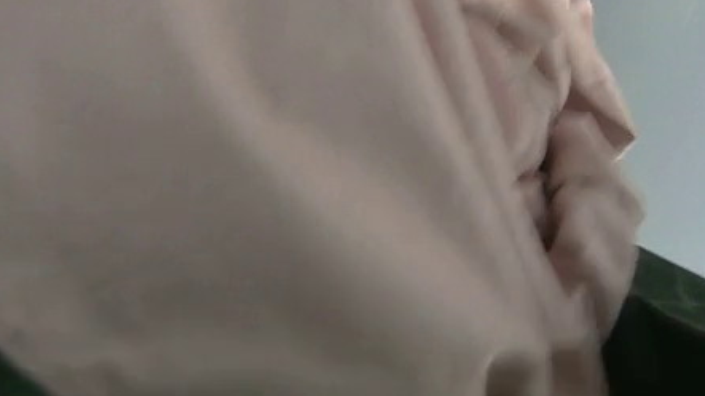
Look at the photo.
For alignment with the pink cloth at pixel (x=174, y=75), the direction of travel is left.
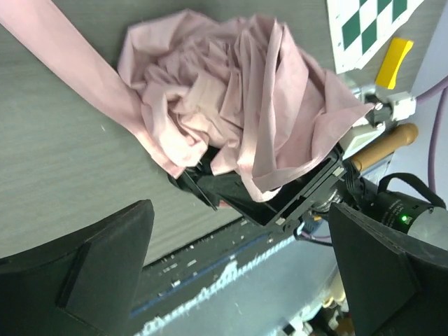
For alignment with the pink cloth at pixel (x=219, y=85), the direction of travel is left.
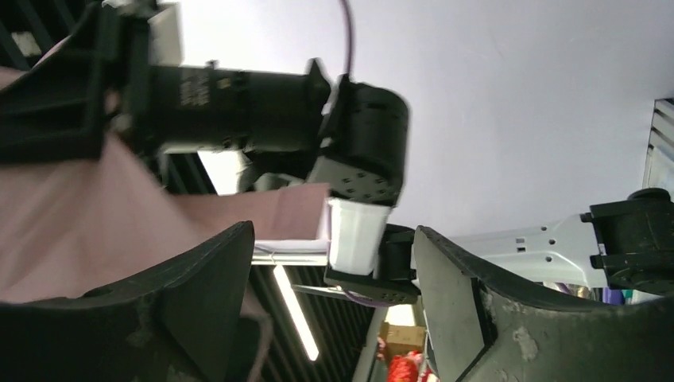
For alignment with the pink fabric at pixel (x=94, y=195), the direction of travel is left.
